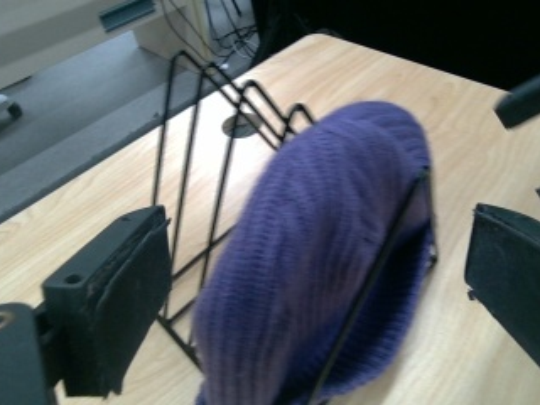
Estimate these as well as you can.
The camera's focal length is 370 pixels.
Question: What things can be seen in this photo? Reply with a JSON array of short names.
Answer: ["purple knitted hat", "black wire rack", "wooden table", "black gripper fingers", "cables", "grey floor"]

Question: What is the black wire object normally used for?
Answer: It is normally used to hold things upright and keep them separated.

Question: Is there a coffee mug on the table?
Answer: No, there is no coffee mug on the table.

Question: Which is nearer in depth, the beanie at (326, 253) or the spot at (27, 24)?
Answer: the beanie at (326, 253)

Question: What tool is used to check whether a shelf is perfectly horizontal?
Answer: A spirit level

